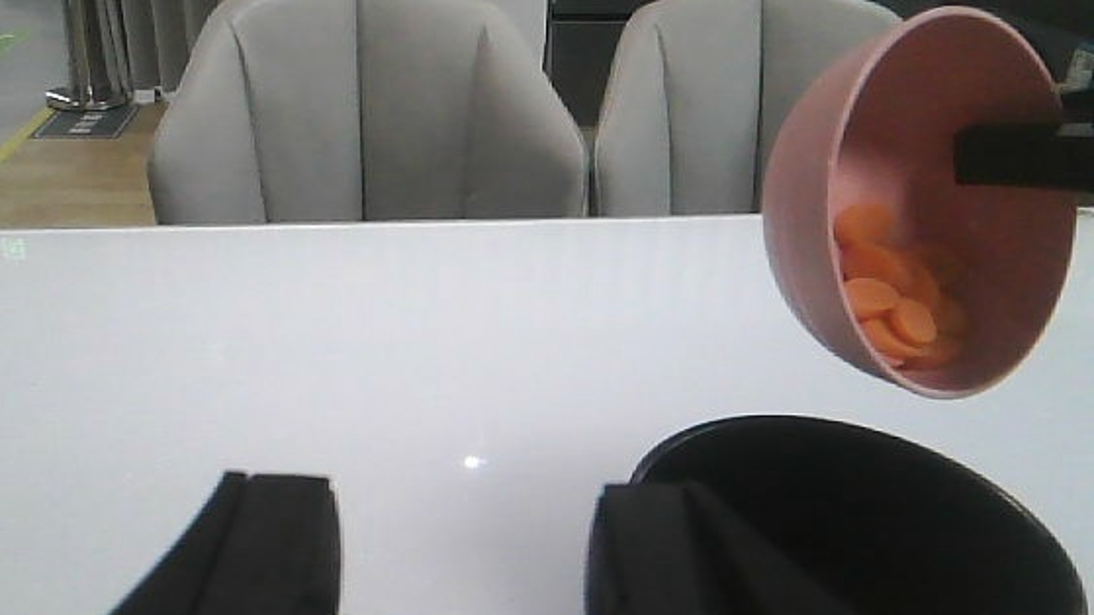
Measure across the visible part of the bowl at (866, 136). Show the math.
Actual size ≈ 13.1 cm
Edge pixels: (858, 366), (996, 21)
Apparent size = √((996 − 858)² + (366 − 21)²) = 372 px
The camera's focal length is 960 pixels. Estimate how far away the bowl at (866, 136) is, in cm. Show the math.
Distance from the camera = focal length × actual size ÷ apparent size = 960 × 13.1 ÷ 372 = 33.8 cm
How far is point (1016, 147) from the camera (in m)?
0.350
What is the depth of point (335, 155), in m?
1.148
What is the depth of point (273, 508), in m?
0.101
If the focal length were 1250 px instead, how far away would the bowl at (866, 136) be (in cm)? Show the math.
Distance from the camera = focal length × actual size ÷ apparent size = 1250 × 13.1 ÷ 372 = 44.0 cm
